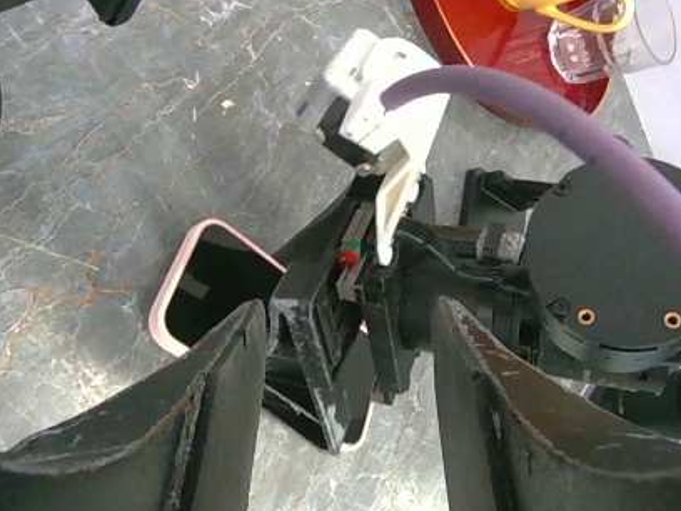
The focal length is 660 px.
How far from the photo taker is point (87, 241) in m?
0.320

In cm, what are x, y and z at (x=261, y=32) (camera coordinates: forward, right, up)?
(40.1, -4.9, 13.8)

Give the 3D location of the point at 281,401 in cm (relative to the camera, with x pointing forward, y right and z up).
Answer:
(30.7, -2.7, -6.7)

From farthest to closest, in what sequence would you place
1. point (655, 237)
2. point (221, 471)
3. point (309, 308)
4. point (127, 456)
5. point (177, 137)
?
point (177, 137) → point (309, 308) → point (655, 237) → point (221, 471) → point (127, 456)

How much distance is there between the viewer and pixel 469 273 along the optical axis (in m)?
0.259

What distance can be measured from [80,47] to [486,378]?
30.3 cm

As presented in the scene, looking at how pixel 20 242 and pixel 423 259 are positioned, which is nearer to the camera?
pixel 423 259

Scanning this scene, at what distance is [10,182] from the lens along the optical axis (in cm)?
30.0

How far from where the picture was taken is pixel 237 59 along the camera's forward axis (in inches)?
15.25

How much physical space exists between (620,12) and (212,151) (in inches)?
14.91

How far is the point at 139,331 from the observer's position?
0.331 m

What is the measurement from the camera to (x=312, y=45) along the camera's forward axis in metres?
0.426

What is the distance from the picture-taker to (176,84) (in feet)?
1.178

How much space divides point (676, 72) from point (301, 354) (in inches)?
25.72

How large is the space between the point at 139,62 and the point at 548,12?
38.9cm

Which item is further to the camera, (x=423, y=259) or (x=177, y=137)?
(x=177, y=137)

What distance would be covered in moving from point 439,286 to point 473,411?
0.170 m

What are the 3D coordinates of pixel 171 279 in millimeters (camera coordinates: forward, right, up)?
(337, -86, -12)

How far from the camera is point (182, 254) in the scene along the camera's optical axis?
34.3 centimetres

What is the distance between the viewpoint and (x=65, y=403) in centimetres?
30.6

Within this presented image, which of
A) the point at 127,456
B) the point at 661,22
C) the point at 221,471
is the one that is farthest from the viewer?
the point at 661,22

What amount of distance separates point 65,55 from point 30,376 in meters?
0.155

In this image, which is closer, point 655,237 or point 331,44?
point 655,237
